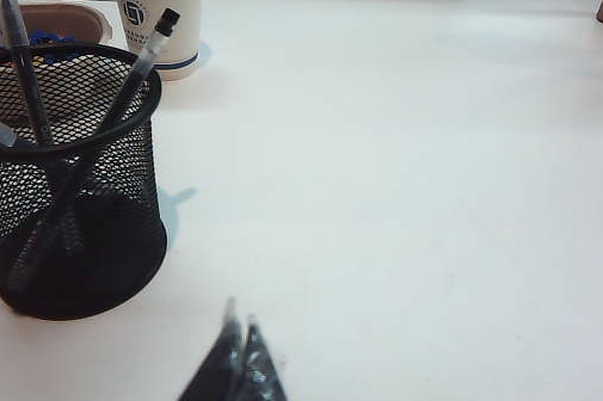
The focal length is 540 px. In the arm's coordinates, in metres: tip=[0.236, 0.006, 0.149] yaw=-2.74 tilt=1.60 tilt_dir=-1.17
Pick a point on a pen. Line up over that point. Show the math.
Pen: pixel (128, 91)
Going straight down, the gripper lands: below the picture
Offset right in the picture ≈ -0.065 m
Offset up in the picture ≈ 0.147 m
Picture right, in the arm's axes = (cos(yaw), sin(yaw)) = (cos(-2.74), sin(-2.74)) = (-0.920, -0.391)
Picture up, in the arm's axes = (-sin(yaw), cos(yaw)) = (0.391, -0.920)
Move = offset right * picture right + offset up * picture up = -0.065 * (-0.920, -0.391) + 0.147 * (0.391, -0.920) = (0.117, -0.110) m
Target = tip + move = (0.236, 0.006) + (0.117, -0.110) = (0.353, -0.104) m
Length of the move = sqrt(0.117^2 + (-0.110)^2) = 0.161 m
Lined up to begin with (within 0.02 m)? 0.161 >= 0.02, so no
